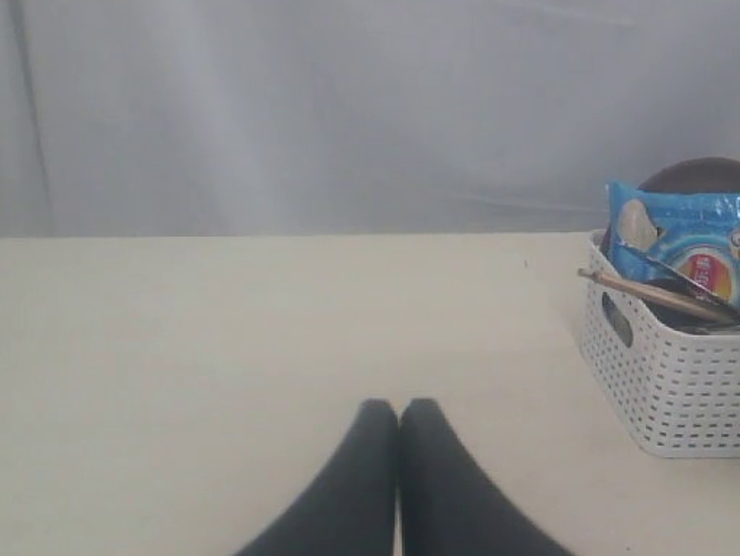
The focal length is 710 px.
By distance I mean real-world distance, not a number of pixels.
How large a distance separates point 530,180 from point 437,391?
455mm

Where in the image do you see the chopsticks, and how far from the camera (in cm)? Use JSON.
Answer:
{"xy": [653, 296], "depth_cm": 42.6}

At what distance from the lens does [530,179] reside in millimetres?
860

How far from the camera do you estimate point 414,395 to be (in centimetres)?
47.0

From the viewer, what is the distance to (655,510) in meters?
0.39

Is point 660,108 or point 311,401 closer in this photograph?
point 311,401

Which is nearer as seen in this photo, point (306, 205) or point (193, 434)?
point (193, 434)

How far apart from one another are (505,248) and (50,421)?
1.360 feet

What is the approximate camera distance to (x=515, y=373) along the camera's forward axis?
499 millimetres

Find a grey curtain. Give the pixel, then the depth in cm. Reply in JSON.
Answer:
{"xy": [377, 89], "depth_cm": 81.1}

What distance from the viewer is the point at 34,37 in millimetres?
769

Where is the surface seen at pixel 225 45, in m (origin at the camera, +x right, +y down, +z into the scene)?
(-0.155, -0.250, 0.780)

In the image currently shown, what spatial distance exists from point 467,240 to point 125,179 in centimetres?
40.8

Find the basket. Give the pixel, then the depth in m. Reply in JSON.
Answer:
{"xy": [726, 388], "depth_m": 0.395}

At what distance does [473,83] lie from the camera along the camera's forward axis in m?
0.81

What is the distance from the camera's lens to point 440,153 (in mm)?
845

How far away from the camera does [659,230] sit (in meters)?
0.47

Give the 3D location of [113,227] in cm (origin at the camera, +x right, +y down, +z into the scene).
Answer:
(-30.1, -6.0, 86.2)

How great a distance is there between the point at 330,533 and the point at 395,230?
0.81 m

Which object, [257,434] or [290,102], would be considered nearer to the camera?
[257,434]
